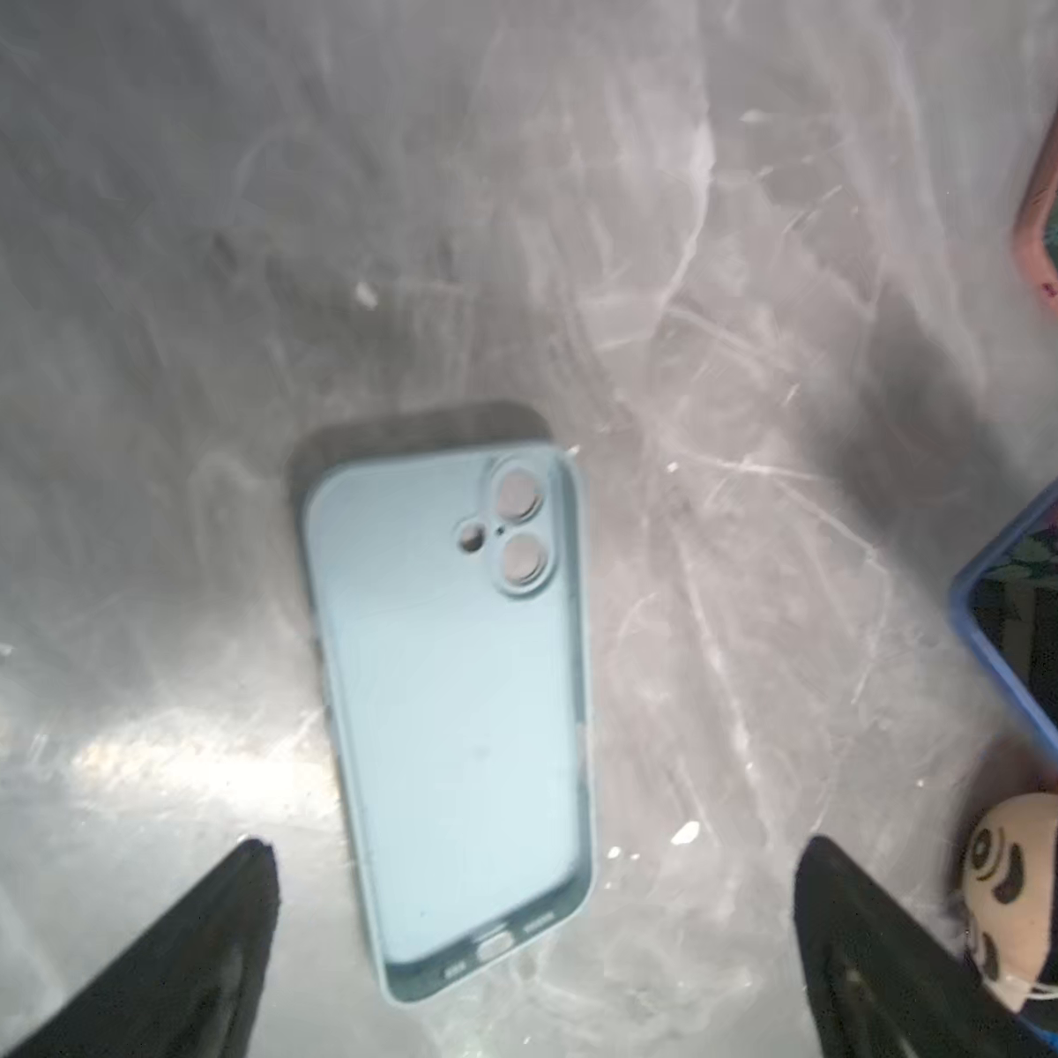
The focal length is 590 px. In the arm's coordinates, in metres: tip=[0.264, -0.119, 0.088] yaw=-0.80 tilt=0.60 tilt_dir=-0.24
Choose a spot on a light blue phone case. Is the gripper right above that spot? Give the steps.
Light blue phone case: at (455, 651)
Going straight down, the gripper lands at: (389, 692)
Gap right in the image ≈ 0.020 m
Gap up in the image ≈ 0.007 m
Image right, in the arm's axes = (cos(yaw), sin(yaw)) = (cos(-0.80), sin(-0.80)) = (0.697, -0.717)
Image up, in the arm's axes = (-sin(yaw), cos(yaw)) = (0.717, 0.697)
Move = gap right * image right + gap up * image up = 0.020 * (0.697, -0.717) + 0.007 * (0.717, 0.697) = (0.019, -0.009) m
New position = tip + move = (0.264, -0.119) + (0.019, -0.009) = (0.283, -0.128) m
Distance to move = sqrt(0.019^2 + (-0.009)^2) = 0.021 m
Lined up (within 0.02 m)? 0.021 >= 0.02, so no
